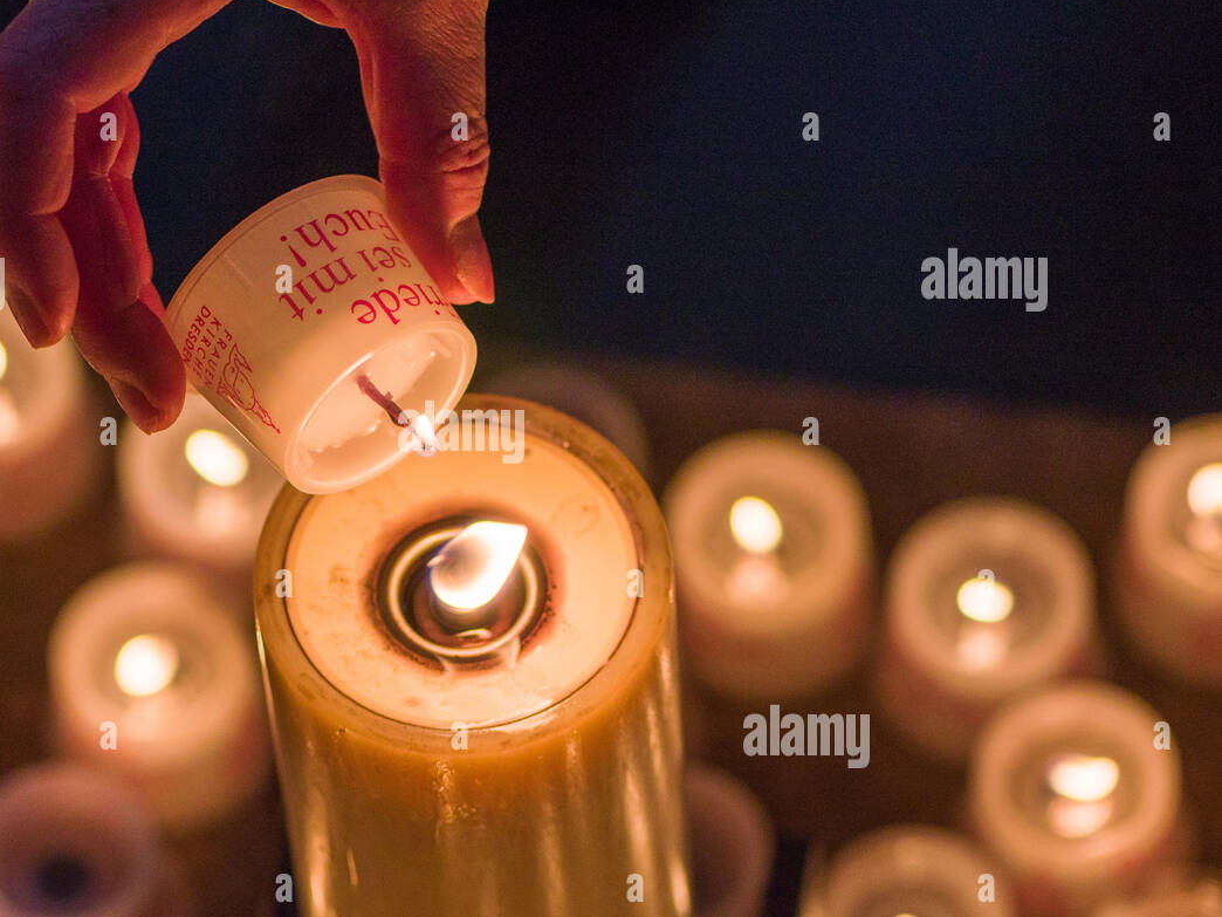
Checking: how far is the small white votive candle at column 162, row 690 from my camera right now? 0.508m.
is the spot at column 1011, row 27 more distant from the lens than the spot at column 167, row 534 Yes.
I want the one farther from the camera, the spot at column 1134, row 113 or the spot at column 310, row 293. The spot at column 1134, row 113.
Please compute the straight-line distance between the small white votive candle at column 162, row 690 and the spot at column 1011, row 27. 0.333m.
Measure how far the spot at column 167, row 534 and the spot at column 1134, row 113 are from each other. 0.310m.
